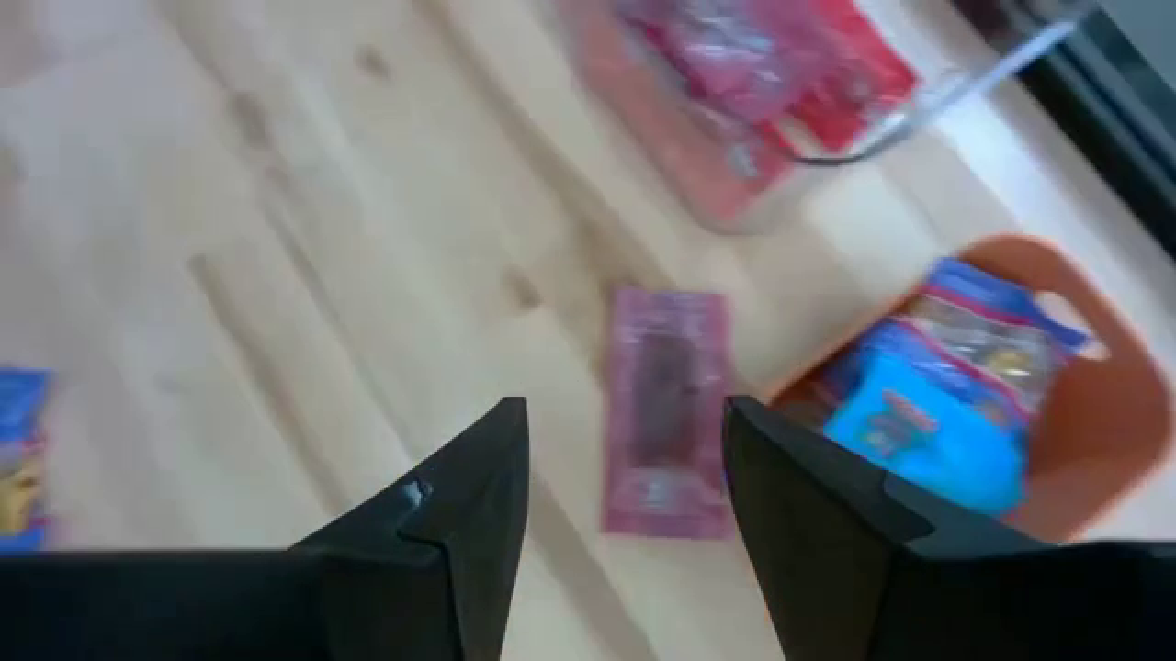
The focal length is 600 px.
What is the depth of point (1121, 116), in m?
0.290
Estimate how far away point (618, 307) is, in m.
0.282
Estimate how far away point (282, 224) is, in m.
0.287
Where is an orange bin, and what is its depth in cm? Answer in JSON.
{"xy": [1037, 443], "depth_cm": 26.0}
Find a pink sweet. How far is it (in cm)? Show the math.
Position in the image: (666, 432)
Opposite edges: (666, 536), (675, 290)
Size in pixels = sqrt((675 - 666)^2 + (536 - 290)^2) = 246 px
True size ≈ 11.2 cm
Distance = focal length * true size / size in pixels = 600 * 11.2 / 246 = 27.3 cm
